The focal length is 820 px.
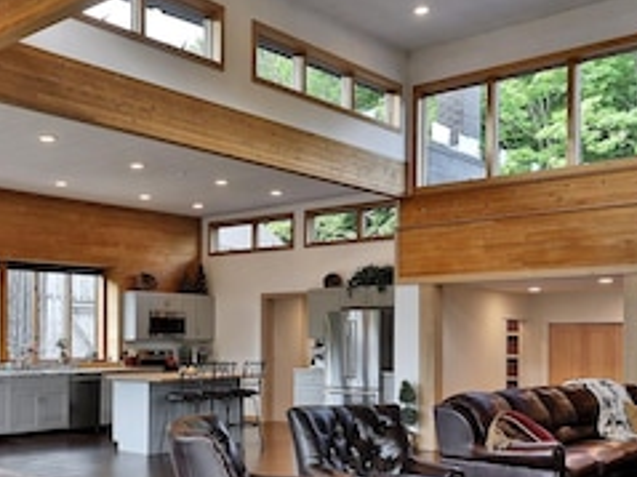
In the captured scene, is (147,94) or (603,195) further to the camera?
(603,195)

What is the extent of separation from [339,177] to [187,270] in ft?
15.8

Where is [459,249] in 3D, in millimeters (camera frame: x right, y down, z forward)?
(1669, 186, 10412)

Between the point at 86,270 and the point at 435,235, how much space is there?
519 centimetres

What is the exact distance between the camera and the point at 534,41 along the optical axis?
10.2m

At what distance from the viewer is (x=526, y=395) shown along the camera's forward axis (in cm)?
724

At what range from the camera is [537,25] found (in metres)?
10.2

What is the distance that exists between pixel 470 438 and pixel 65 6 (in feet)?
14.0

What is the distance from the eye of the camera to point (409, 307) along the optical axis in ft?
35.5

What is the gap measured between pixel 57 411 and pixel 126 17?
579 centimetres

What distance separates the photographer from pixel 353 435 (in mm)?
5457

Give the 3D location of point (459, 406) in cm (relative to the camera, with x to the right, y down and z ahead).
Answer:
(110, 137, 664)

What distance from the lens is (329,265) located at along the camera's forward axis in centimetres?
1238

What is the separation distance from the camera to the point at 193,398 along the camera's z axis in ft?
30.3

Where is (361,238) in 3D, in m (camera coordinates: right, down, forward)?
(0.56, 0.05, 12.19)

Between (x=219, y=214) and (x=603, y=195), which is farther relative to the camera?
(x=219, y=214)

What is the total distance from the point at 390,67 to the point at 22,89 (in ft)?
18.0

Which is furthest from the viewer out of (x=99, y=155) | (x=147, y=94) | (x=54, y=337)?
(x=54, y=337)

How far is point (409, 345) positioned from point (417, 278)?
0.87 metres

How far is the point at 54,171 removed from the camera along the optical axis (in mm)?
9960

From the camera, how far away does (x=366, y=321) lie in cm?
1122

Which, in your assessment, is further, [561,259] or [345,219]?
[345,219]

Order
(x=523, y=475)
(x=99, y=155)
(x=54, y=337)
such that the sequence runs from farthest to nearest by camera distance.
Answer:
(x=54, y=337)
(x=99, y=155)
(x=523, y=475)
